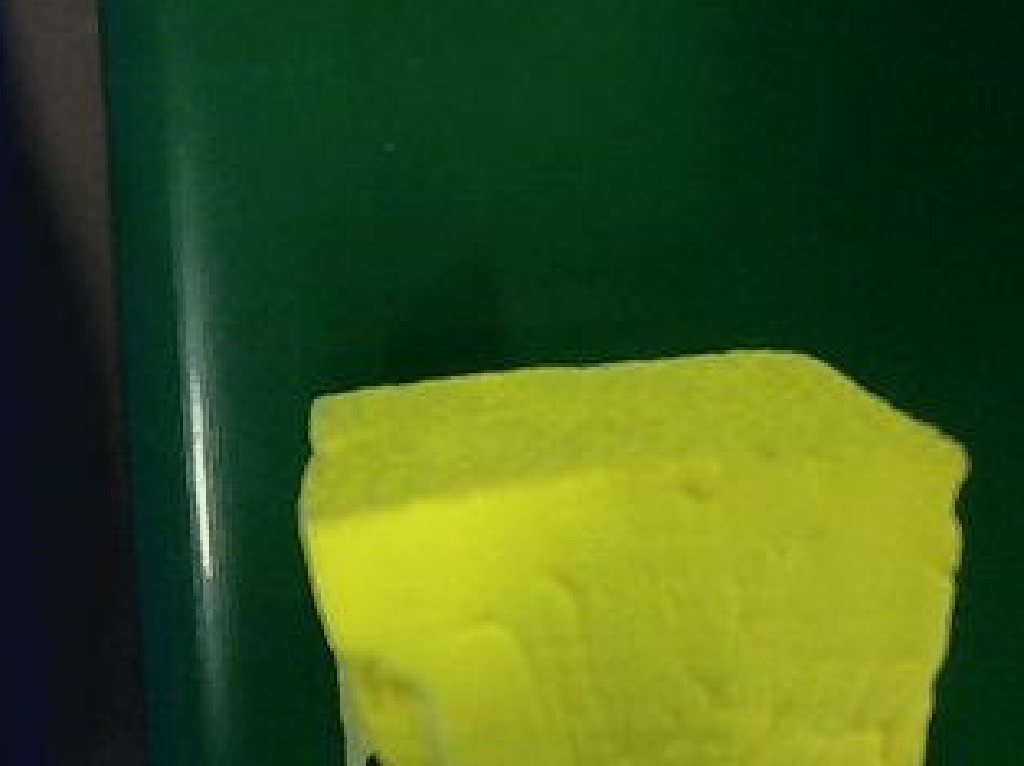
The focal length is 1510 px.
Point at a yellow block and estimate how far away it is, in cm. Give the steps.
Pixel: (639, 597)
Endpoints: (361, 716), (927, 716)
Size in the image = 927 - 361 = 566 px
True size ≈ 5.2 cm
Depth = focal length · true size / size in the image = 1510 · 5.2 / 566 = 13.9 cm
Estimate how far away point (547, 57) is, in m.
0.209
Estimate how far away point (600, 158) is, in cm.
21.1
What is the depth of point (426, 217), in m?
0.210
